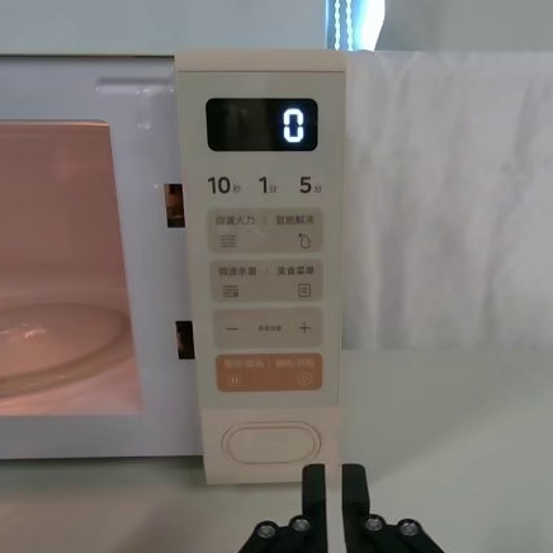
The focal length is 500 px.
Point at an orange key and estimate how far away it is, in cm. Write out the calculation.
Position in the image: (270, 372)
Edges: (216, 372), (321, 372)
Size in pixels = 321 - 216 = 105 px
Actual size ≈ 5.8 cm
Distance = focal length × actual size / size in pixels = 500 × 5.8 / 105 = 27.6 cm
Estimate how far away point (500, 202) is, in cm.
56.8
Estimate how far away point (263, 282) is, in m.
0.261
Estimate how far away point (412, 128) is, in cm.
53.8
